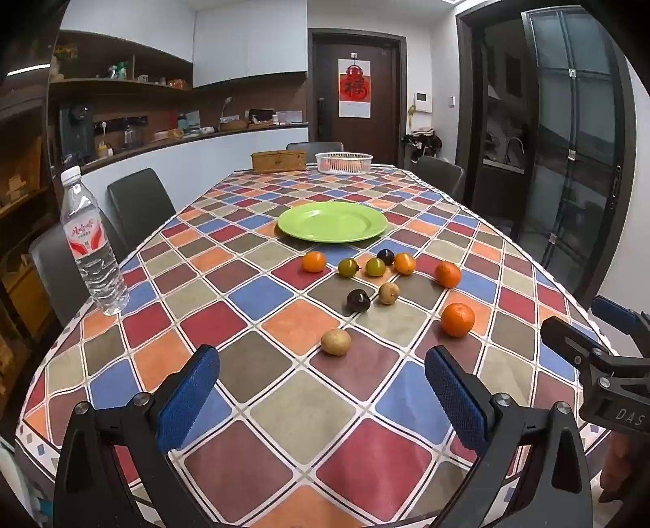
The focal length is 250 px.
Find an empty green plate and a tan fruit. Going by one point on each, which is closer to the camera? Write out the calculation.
Empty green plate: pixel (332, 221), depth ≈ 51.4 cm
Tan fruit: pixel (336, 342), depth ≈ 22.6 cm
Comparison: 22.6 < 51.4
Closer: tan fruit
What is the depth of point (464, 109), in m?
1.446
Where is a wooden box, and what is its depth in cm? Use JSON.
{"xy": [278, 161], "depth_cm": 104.5}
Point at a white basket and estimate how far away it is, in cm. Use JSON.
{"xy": [343, 163], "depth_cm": 98.1}
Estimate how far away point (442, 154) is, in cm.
194.3
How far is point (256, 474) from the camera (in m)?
0.136
